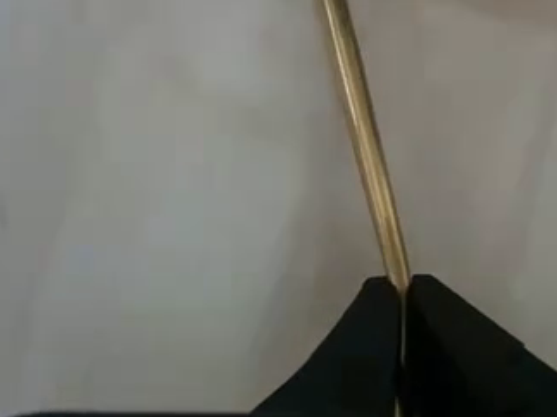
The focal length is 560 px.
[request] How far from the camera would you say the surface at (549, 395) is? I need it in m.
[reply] 0.059 m or so.
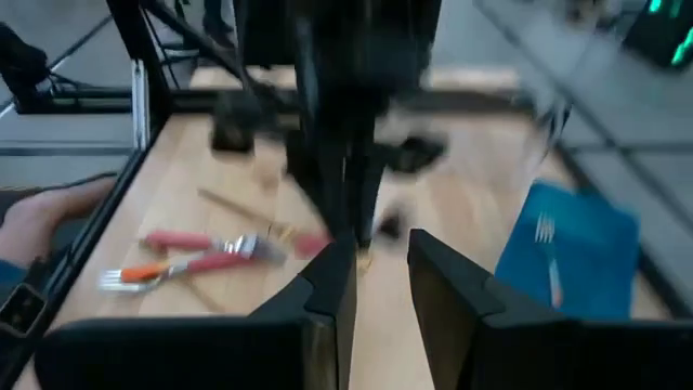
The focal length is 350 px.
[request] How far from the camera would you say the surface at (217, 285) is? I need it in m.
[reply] 0.428 m or so.
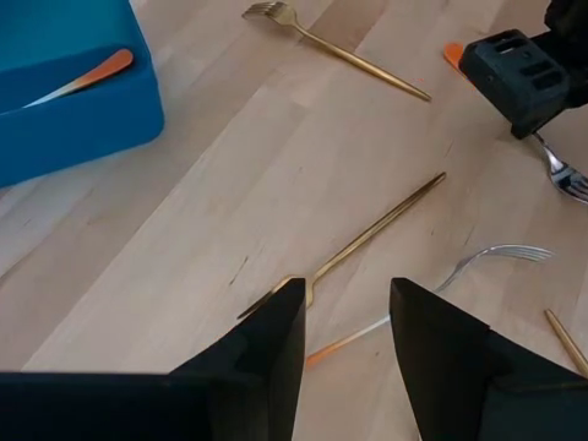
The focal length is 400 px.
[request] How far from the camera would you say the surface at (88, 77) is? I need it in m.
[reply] 0.320 m or so.
